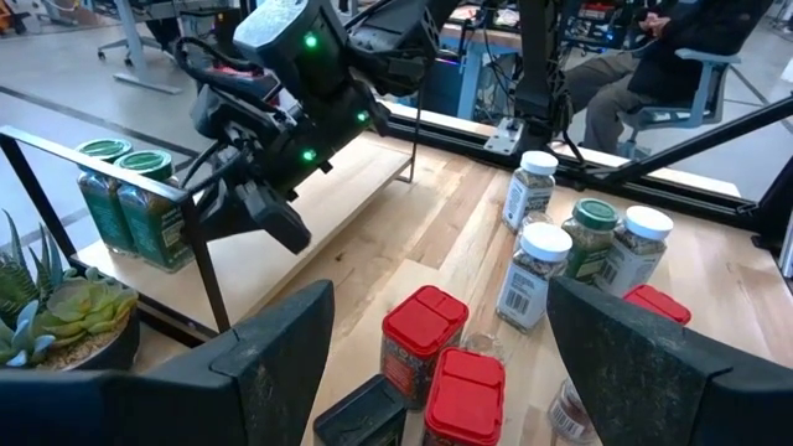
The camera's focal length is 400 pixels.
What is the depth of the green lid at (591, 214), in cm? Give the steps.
Real size ≈ 4.6 cm
Endpoints: (573, 214), (617, 214)
Size in the image = 617 − 573 = 44 px
Depth = focal length × real size / size in the image = 400 × 4.6 / 44 = 41.8 cm
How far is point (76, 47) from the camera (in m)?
4.332
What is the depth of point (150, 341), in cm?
36.9
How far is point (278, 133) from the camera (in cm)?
33.2
